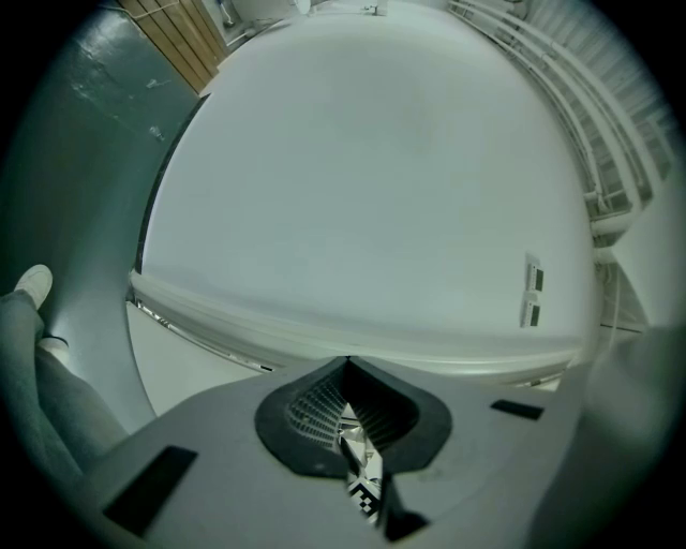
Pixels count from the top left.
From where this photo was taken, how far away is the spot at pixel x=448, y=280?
33.2 cm

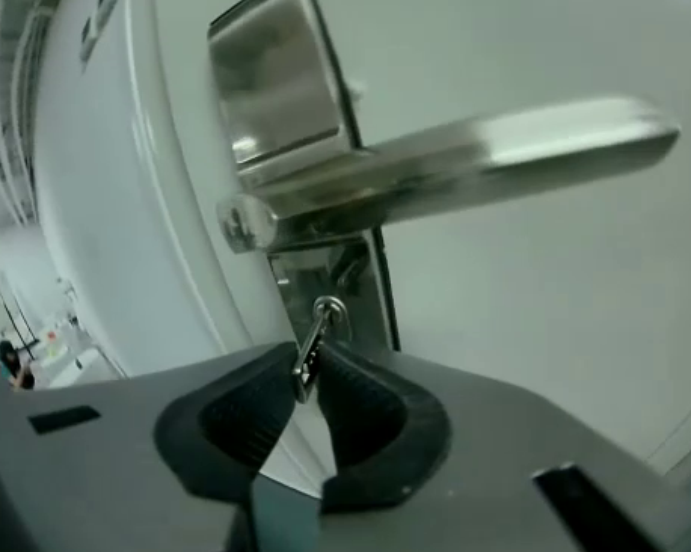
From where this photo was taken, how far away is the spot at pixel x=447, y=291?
12.6 cm

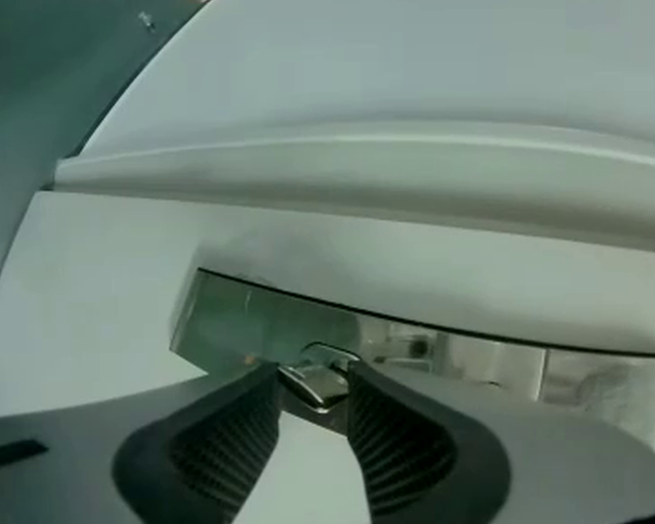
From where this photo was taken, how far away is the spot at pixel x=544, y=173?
17.4 cm

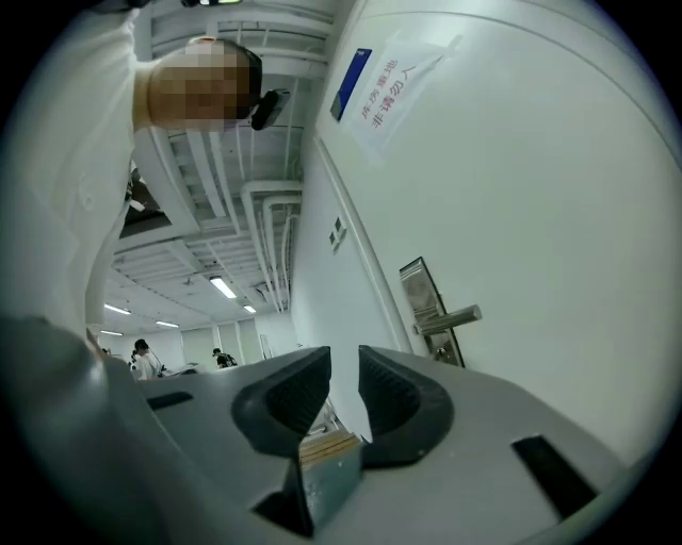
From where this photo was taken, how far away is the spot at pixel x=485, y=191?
18.8 cm

